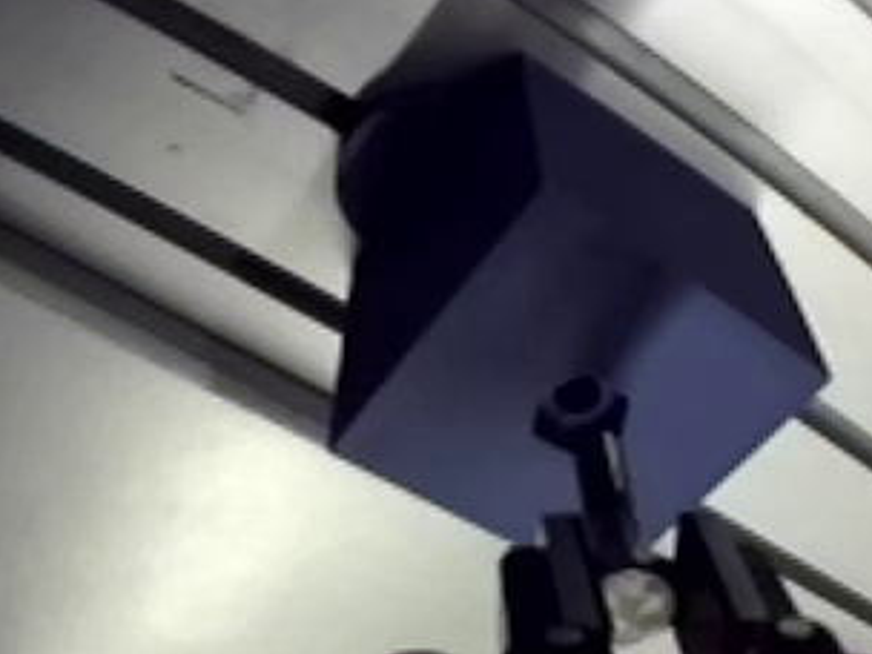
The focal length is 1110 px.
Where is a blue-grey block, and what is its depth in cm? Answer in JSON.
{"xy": [566, 259], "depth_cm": 19.6}
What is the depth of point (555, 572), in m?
0.157
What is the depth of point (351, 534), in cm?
32.6
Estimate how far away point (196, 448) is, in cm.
30.4
